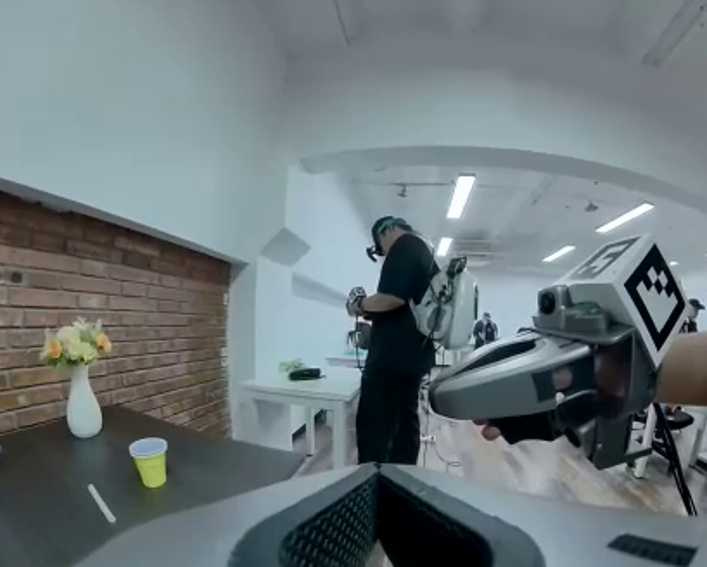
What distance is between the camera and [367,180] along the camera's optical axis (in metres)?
3.52

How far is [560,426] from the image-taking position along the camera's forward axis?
0.462 ft

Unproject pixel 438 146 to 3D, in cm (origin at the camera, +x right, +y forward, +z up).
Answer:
(47.3, 145.4, 82.1)

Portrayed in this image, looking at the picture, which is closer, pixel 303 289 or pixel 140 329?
pixel 140 329

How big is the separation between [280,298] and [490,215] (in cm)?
363.9

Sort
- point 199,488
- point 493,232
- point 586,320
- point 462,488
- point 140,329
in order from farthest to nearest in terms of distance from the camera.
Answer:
point 493,232
point 140,329
point 199,488
point 586,320
point 462,488

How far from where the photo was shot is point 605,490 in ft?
3.14

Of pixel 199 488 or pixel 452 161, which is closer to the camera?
pixel 199 488

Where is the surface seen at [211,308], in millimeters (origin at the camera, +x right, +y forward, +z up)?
(-779, 1363, -114)

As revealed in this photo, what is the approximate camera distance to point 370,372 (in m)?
1.10

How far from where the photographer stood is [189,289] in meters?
1.22

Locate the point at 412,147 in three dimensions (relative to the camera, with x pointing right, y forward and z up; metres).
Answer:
(0.332, 1.508, 0.820)

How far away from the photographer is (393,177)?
340.4cm

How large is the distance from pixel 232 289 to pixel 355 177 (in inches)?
100.38

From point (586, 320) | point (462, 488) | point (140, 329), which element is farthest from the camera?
point (140, 329)

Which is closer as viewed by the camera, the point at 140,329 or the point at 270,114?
the point at 140,329

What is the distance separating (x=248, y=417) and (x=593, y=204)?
4704 millimetres

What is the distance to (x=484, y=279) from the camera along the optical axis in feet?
14.49

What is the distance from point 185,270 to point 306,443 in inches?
62.08

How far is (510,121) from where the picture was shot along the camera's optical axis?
1.36 metres

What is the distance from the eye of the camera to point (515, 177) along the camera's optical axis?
9.719ft

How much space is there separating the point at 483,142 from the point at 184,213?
5.186ft

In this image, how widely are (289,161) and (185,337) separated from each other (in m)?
1.13
